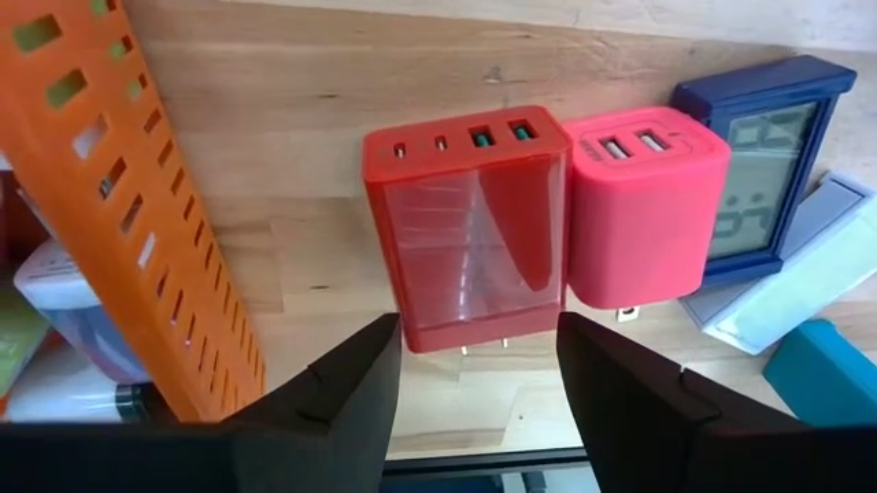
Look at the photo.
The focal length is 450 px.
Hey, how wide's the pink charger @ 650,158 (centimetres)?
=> 3.1 cm
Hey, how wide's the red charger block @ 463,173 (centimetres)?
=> 4.2 cm
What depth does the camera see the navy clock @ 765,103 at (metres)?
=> 0.102 m
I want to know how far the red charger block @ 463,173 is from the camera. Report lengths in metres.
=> 0.091 m
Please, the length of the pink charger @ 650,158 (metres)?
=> 0.047 m
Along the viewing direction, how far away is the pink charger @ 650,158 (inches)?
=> 3.7 in
